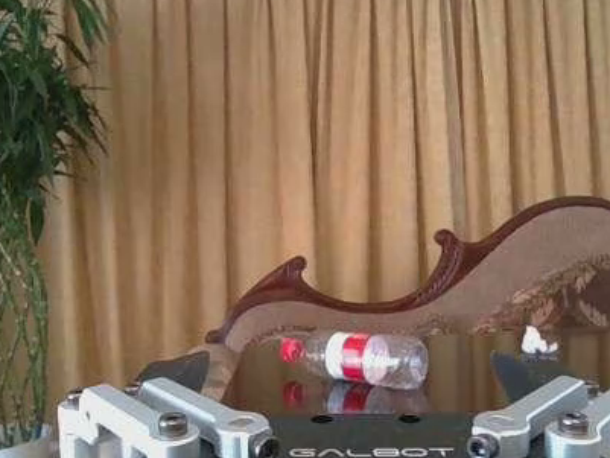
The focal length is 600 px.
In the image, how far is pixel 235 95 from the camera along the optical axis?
2.765 meters

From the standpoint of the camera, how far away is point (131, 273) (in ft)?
9.021

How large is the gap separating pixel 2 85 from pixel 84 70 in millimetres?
768

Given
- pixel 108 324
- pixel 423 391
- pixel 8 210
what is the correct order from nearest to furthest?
pixel 423 391, pixel 8 210, pixel 108 324

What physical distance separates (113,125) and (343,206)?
1.107m

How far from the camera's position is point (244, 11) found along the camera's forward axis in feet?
9.067

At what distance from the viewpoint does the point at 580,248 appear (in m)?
2.172

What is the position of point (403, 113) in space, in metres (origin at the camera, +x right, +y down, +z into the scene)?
(0.459, -0.535, 2.760)

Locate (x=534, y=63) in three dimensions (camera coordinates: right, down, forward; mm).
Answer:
(1100, -794, 2824)

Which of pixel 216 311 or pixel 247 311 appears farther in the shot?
pixel 216 311

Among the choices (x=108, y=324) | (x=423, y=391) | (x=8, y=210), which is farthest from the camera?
(x=108, y=324)

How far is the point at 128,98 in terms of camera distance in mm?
2741

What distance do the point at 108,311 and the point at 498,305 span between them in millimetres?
1668

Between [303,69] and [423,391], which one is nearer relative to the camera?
[423,391]

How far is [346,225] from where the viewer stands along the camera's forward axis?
109.36 inches

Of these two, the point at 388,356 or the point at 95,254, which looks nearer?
the point at 388,356

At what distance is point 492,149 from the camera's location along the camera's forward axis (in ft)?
9.177

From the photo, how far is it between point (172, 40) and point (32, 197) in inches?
41.36

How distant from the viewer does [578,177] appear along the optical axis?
282.7 cm

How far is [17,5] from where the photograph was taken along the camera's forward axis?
84.65 inches

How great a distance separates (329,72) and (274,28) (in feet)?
1.057

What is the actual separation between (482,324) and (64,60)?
2.134 metres

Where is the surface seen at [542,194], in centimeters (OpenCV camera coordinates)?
(111.7, -16.5, 278.4)
